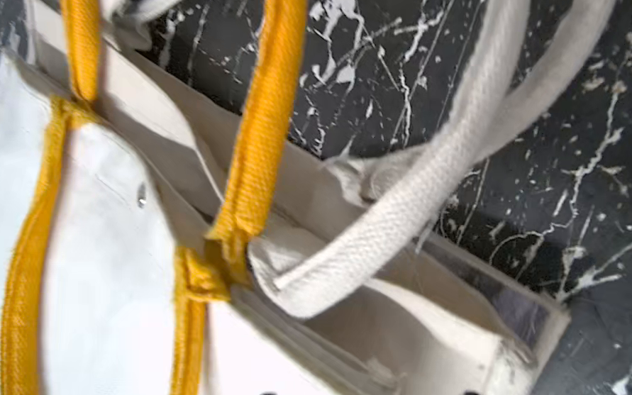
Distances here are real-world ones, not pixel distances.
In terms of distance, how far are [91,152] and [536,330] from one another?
225 millimetres

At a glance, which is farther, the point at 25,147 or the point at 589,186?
the point at 25,147

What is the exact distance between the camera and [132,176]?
242 mm

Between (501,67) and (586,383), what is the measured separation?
0.105m

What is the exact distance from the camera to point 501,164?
0.555ft

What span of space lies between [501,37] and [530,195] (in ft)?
0.198

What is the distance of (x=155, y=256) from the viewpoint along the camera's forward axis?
23.3 cm

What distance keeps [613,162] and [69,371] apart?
280mm

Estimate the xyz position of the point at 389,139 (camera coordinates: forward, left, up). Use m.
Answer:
(0.196, -0.031, 0.023)

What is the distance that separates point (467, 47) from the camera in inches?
6.86

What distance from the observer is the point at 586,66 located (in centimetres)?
15.0

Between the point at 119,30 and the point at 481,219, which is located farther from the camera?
the point at 119,30

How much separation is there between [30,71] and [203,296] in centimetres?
20.3

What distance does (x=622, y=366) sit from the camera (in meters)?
0.151

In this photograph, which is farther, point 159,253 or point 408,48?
point 159,253

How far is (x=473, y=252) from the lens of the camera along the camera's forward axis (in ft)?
0.584

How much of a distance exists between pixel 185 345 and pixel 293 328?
1.69 inches

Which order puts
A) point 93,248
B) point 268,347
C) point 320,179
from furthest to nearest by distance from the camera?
point 93,248 → point 320,179 → point 268,347

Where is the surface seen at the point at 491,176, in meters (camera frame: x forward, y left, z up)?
(0.172, -0.066, 0.007)

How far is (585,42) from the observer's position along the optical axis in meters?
0.145

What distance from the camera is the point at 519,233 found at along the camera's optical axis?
0.167 metres

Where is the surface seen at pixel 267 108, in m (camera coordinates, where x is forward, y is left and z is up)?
(0.169, 0.016, 0.030)

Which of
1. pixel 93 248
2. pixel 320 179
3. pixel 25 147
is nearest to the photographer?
pixel 320 179
